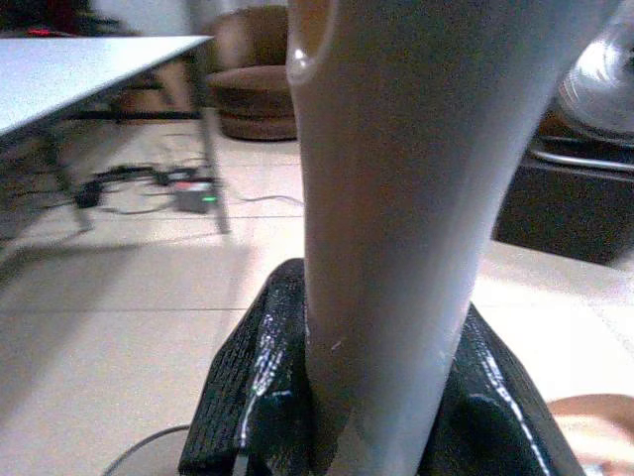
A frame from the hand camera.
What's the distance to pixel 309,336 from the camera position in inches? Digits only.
2
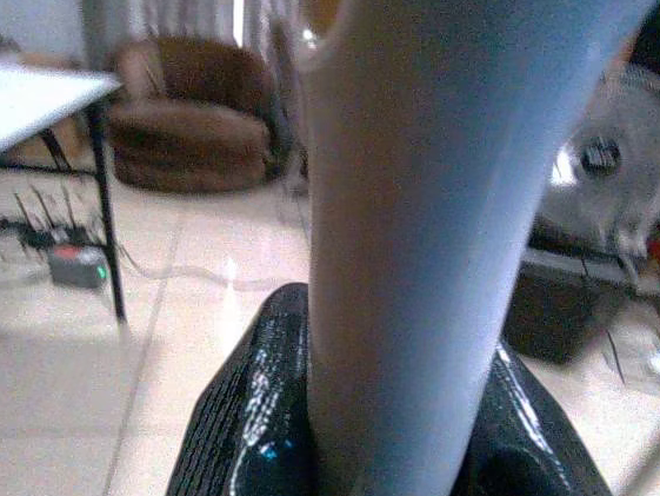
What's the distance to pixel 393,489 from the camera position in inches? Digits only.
2
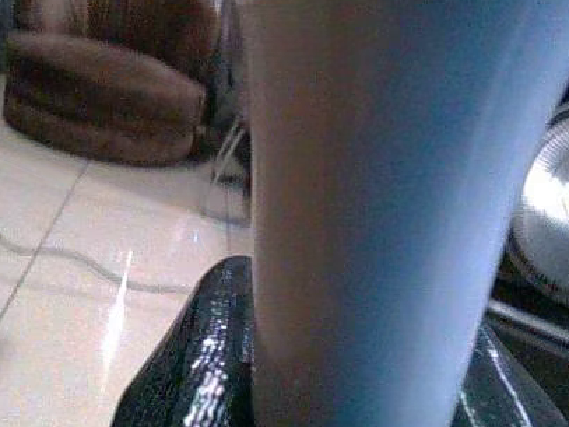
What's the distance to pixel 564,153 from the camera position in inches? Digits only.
44
